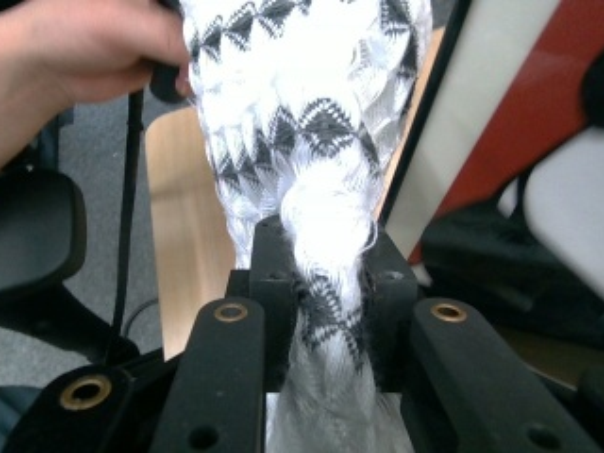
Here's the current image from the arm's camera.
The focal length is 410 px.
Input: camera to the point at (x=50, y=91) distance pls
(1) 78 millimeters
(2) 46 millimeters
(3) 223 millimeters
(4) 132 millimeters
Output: (3) 223 millimeters
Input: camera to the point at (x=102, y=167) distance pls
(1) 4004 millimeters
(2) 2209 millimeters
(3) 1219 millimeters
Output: (3) 1219 millimeters
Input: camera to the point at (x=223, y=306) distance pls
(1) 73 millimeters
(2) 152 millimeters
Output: (1) 73 millimeters
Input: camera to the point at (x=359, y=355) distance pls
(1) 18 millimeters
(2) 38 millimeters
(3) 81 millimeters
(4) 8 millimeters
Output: (3) 81 millimeters
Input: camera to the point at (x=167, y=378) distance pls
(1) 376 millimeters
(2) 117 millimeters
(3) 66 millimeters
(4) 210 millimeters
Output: (3) 66 millimeters
